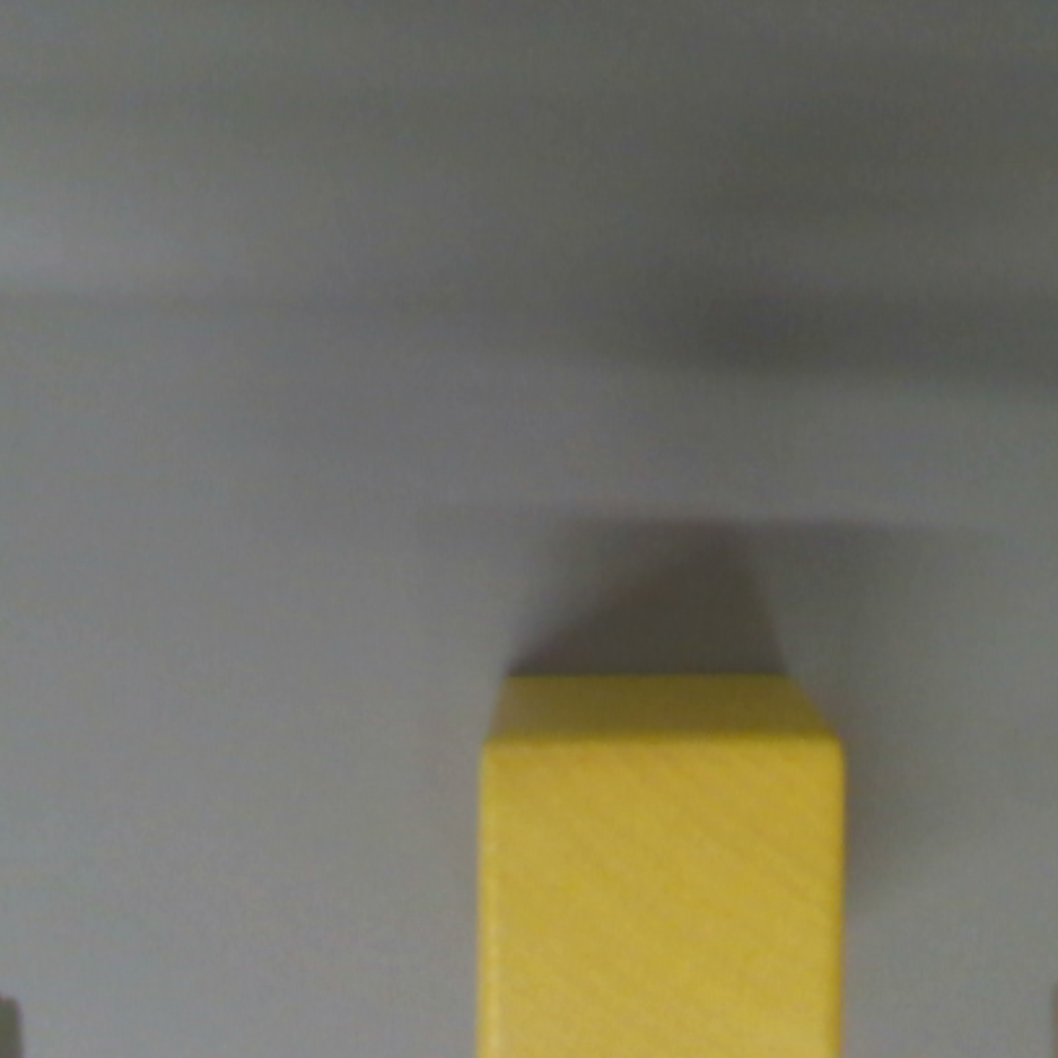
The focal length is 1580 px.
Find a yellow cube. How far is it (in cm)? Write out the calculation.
Location: (665, 812)
Edge pixels: (481, 867), (841, 867)
Size in the image = 841 − 481 = 360 px
Physical size ≈ 4.3 cm
Distance = focal length × physical size ÷ size in the image = 1580 × 4.3 ÷ 360 = 18.9 cm
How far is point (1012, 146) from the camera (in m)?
0.23
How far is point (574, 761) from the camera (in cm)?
18.9
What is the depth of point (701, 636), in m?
0.23
